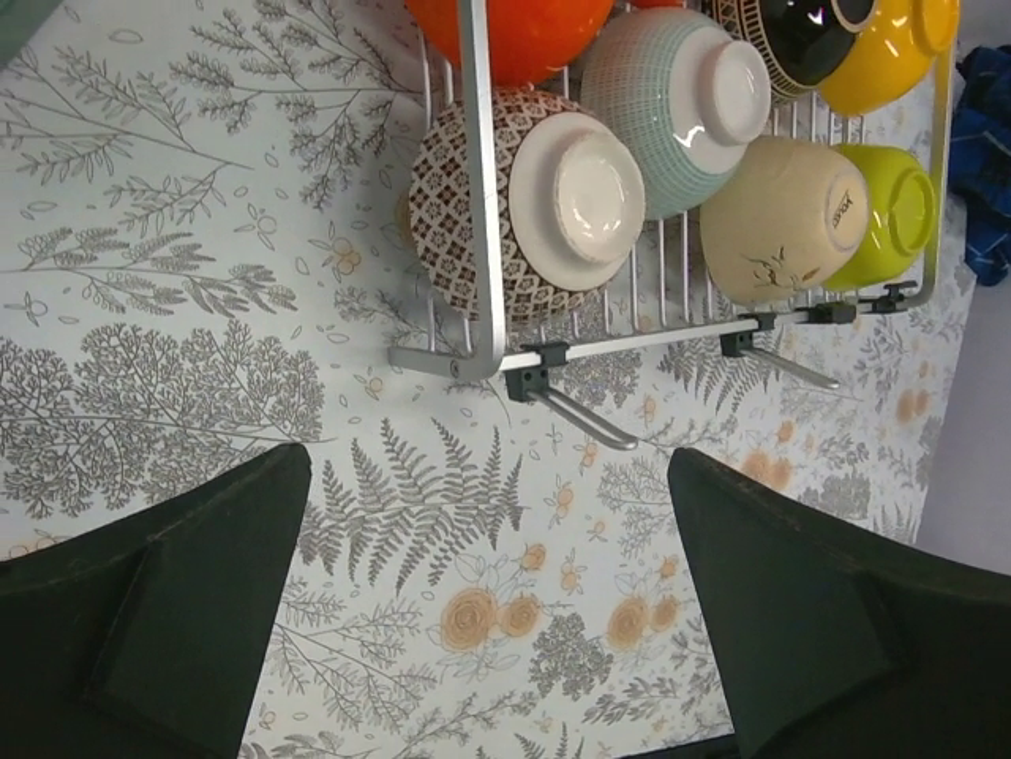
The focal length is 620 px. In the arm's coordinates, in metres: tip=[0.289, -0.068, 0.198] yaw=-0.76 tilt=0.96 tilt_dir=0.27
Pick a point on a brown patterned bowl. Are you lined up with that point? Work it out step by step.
Brown patterned bowl: at (566, 177)
Where the gripper would land if lowered straight down: (266, 392)
Offset right in the picture ≈ 0.086 m
Offset up in the picture ≈ 0.090 m
Picture right, in the arm's axes = (cos(yaw), sin(yaw)) = (cos(-0.76), sin(-0.76)) = (0.725, -0.689)
Picture up, in the arm's axes = (-sin(yaw), cos(yaw)) = (0.689, 0.725)
Move = offset right × picture right + offset up × picture up = 0.086 × (0.725, -0.689) + 0.090 × (0.689, 0.725) = (0.124, 0.006) m
New position = tip + move = (0.289, -0.068) + (0.124, 0.006) = (0.413, -0.062) m
Length of the move = √(0.124² + 0.006²) = 0.124 m
Lined up (within 0.02 m)? 0.124 ≥ 0.02, so no
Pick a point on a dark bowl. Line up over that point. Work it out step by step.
Dark bowl: at (806, 38)
Where the gripper would land if lowered straight down: (266, 392)
Offset right in the picture ≈ 0.271 m
Offset up in the picture ≈ 0.194 m
Picture right, in the arm's axes = (cos(yaw), sin(yaw)) = (cos(-0.76), sin(-0.76)) = (0.725, -0.689)
Picture up, in the arm's axes = (-sin(yaw), cos(yaw)) = (0.689, 0.725)
Move = offset right × picture right + offset up × picture up = 0.271 × (0.725, -0.689) + 0.194 × (0.689, 0.725) = (0.330, -0.046) m
New position = tip + move = (0.289, -0.068) + (0.330, -0.046) = (0.619, -0.114) m
Length of the move = √(0.330² + (-0.046)²) = 0.333 m
Lined up before the move (within 0.02 m)? 0.333 ≥ 0.02, so no
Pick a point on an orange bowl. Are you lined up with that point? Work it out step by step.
Orange bowl: at (534, 35)
Where the gripper would land if lowered straight down: (266, 392)
Offset right in the picture ≈ 0.090 m
Offset up in the picture ≈ 0.155 m
Picture right, in the arm's axes = (cos(yaw), sin(yaw)) = (cos(-0.76), sin(-0.76)) = (0.725, -0.689)
Picture up, in the arm's axes = (-sin(yaw), cos(yaw)) = (0.689, 0.725)
Move = offset right × picture right + offset up × picture up = 0.090 × (0.725, -0.689) + 0.155 × (0.689, 0.725) = (0.172, 0.050) m
New position = tip + move = (0.289, -0.068) + (0.172, 0.050) = (0.461, -0.018) m
Length of the move = √(0.172² + 0.050²) = 0.179 m
Lined up (within 0.02 m)? 0.179 ≥ 0.02, so no
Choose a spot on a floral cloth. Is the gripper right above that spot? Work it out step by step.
Floral cloth: at (212, 277)
Where the gripper would land if lowered straight down: (266, 392)
Offset right in the picture ≈ -0.023 m
Offset up in the picture ≈ 0.053 m
Picture right, in the arm's axes = (cos(yaw), sin(yaw)) = (cos(-0.76), sin(-0.76)) = (0.725, -0.689)
Picture up, in the arm's axes = (-sin(yaw), cos(yaw)) = (0.689, 0.725)
Move = offset right × picture right + offset up × picture up = -0.023 × (0.725, -0.689) + 0.053 × (0.689, 0.725) = (0.020, 0.054) m
New position = tip + move = (0.289, -0.068) + (0.020, 0.054) = (0.309, -0.014) m
Length of the move = √(0.020² + 0.054²) = 0.058 m
Lined up (within 0.02 m)? 0.058 ≥ 0.02, so no
